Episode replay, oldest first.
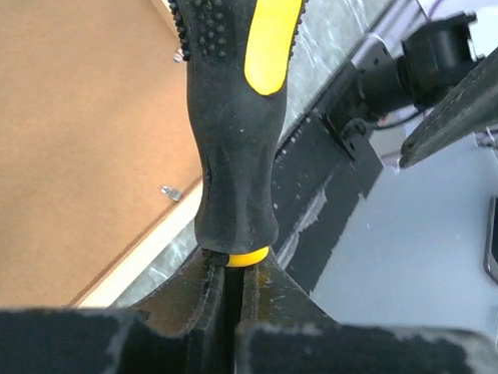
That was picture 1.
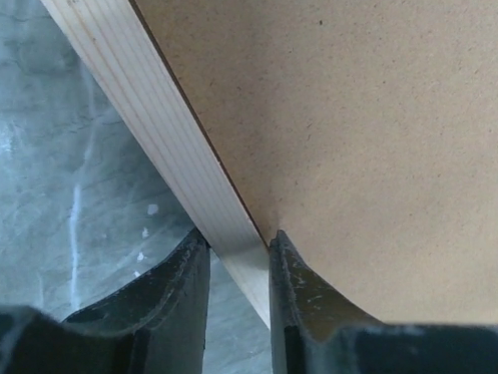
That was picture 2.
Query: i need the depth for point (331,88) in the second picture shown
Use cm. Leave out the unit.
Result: 13.2
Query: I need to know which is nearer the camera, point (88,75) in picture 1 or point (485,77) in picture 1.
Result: point (485,77) in picture 1
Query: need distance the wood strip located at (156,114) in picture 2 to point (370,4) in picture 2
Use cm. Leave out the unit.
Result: 6.7
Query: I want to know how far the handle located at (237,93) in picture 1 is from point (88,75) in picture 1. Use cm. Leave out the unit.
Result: 26.9
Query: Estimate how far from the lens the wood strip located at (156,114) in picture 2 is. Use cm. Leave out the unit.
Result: 10.9
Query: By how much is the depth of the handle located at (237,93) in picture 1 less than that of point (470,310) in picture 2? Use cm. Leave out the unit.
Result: 17.8
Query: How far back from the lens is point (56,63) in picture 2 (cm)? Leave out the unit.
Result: 10.5
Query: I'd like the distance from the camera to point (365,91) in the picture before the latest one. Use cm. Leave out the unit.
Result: 51.9
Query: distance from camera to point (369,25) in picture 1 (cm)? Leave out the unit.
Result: 60.6
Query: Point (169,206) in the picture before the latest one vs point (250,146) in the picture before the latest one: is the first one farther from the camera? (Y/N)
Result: Y
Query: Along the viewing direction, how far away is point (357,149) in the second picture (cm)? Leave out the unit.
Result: 15.1
